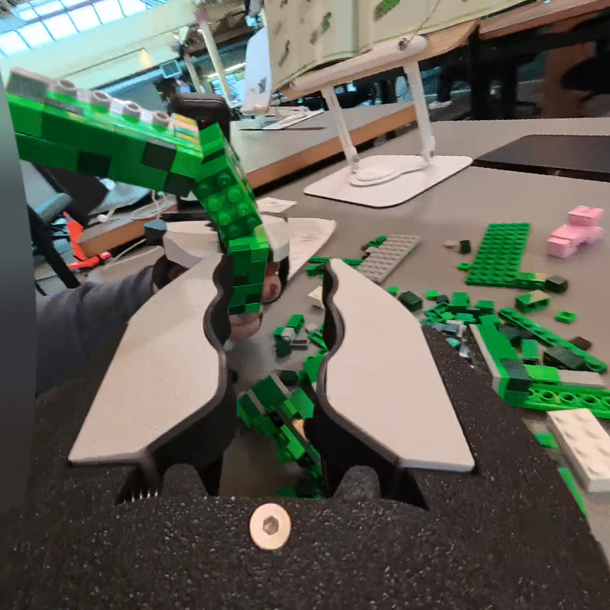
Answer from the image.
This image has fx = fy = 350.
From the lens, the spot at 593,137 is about 44.5 cm away.
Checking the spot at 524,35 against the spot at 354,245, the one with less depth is the spot at 354,245.
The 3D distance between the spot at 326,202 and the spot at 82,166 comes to 47.1 cm.
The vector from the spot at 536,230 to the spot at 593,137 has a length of 23.8 cm.
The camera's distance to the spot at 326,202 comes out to 53.4 cm.
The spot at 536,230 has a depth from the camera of 32.0 cm.
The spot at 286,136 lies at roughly 89.2 cm from the camera.
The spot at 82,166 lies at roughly 8.9 cm from the camera.
